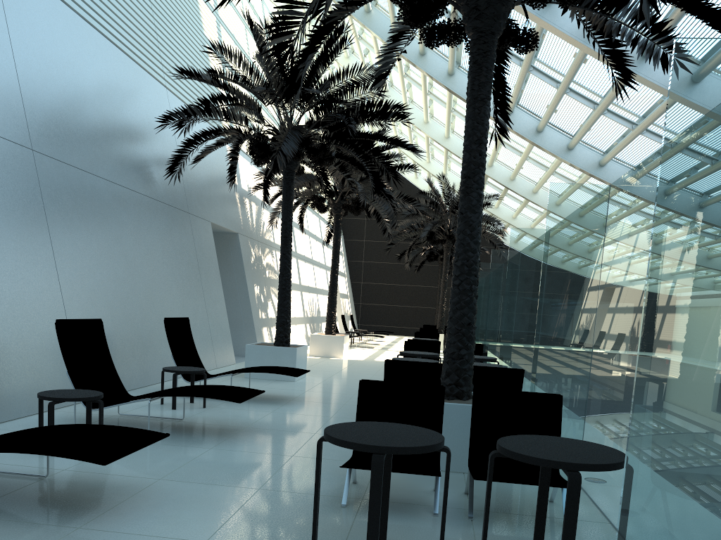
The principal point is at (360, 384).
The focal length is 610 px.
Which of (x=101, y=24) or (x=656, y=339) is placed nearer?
(x=656, y=339)

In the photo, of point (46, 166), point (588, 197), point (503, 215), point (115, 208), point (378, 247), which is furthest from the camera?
point (378, 247)

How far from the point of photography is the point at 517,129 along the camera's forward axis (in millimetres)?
16730

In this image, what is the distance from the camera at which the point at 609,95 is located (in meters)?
12.6

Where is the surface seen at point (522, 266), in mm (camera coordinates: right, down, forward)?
(2158, -1570, 8161)

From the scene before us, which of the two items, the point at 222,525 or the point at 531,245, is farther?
the point at 531,245

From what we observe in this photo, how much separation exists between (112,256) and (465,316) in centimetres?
606

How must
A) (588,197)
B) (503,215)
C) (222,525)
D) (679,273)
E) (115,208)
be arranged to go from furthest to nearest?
1. (503,215)
2. (115,208)
3. (588,197)
4. (222,525)
5. (679,273)

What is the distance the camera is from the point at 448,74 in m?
16.8

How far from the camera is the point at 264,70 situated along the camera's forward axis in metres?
12.0

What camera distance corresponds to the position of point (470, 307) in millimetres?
5995

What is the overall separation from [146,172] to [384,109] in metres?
4.46

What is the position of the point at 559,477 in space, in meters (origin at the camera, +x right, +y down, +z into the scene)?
(1.51, 0.71, 4.67)

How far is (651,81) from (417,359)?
263 inches

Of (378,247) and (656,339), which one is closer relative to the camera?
(656,339)

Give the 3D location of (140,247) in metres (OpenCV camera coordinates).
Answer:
(-3.72, -2.32, 10.38)

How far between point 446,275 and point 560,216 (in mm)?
19467

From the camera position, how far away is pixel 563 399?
552 cm

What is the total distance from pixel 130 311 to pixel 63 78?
3408mm

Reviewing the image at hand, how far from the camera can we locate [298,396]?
9.80m

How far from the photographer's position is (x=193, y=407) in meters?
8.26

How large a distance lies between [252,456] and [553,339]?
2972mm

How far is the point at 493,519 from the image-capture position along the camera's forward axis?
4.45 metres
